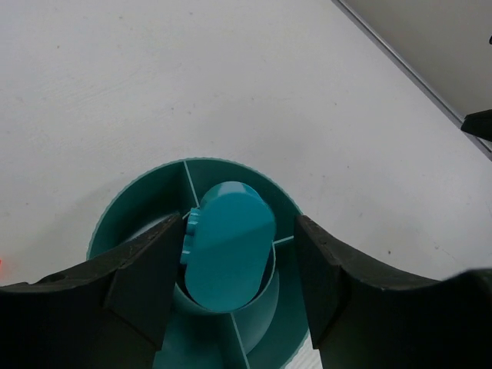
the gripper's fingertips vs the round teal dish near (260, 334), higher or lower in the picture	Higher.
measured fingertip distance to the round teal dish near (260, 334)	140 mm.
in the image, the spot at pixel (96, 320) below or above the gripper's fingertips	Below.
